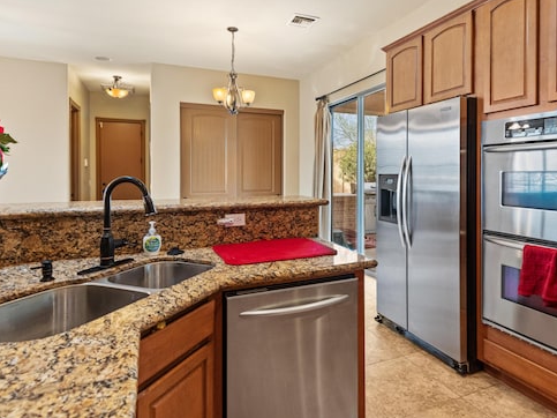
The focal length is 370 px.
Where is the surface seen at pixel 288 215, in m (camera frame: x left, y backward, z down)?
(-0.06, -2.05, 0.03)

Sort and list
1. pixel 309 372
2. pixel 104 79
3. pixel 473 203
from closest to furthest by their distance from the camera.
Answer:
pixel 309 372 → pixel 473 203 → pixel 104 79

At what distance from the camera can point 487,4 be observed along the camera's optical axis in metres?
2.12

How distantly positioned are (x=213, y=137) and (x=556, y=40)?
4.19 meters

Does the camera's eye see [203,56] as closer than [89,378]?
No

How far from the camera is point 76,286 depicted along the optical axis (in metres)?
1.34

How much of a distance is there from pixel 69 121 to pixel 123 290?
4439mm

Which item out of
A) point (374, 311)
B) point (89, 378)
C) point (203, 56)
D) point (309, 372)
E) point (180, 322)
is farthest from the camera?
point (203, 56)

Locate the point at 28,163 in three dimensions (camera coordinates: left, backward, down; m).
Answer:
(3.07, -4.67, -0.57)

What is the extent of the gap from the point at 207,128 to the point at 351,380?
4.29 metres

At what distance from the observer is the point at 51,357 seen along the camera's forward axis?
76 cm

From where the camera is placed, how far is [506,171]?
1.99 meters

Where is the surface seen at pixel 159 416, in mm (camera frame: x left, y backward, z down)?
(328, -1059, 574)

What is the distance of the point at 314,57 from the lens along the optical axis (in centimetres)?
441

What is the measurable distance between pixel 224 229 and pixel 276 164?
3774 millimetres

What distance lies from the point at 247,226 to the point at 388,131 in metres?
1.43

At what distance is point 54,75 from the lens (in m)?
4.73

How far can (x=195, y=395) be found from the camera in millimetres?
1234

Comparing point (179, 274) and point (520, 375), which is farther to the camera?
point (520, 375)

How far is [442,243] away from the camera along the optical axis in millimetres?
2309

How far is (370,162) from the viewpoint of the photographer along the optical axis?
13.5 feet

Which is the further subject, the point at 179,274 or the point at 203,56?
the point at 203,56

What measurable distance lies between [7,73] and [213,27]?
2793mm
